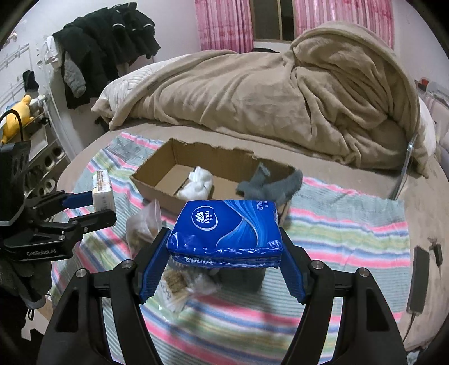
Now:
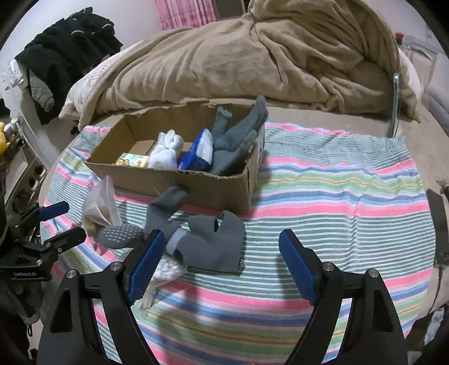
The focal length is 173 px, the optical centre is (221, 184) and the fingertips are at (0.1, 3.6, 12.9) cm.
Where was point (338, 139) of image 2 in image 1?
[347, 197]
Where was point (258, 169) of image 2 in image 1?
[282, 220]
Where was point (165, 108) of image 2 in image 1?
[212, 146]
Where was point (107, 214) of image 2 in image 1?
[154, 234]
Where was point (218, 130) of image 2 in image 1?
[256, 182]
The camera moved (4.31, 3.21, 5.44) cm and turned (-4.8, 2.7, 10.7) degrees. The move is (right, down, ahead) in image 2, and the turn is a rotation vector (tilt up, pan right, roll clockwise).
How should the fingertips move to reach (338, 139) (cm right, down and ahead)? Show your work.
Match in image 1: (347, 197)
Lens distortion: too large to triangulate
Depth by eye ≈ 23.5 cm
Right of the camera ≈ 19.4 cm
Down from the camera ≈ -7.5 cm
Offset = (right, down, depth) - fingertips = (19.4, -7.5, 23.5) - (0.1, 3.6, 12.9) = (19.3, -11.1, 10.6) cm
Between the fingers? no
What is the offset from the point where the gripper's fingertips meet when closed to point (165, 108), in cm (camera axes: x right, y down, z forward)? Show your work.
Match in image 1: (212, 146)
Lens distortion: too large to triangulate
Depth by eye ≈ 24.3 cm
Right of the camera ≈ -8.8 cm
Down from the camera ≈ -11.8 cm
Offset = (right, down, depth) - fingertips = (-8.8, -11.8, 24.3) - (0.1, 3.6, 12.9) = (-8.9, -15.4, 11.4) cm
Between the fingers? no
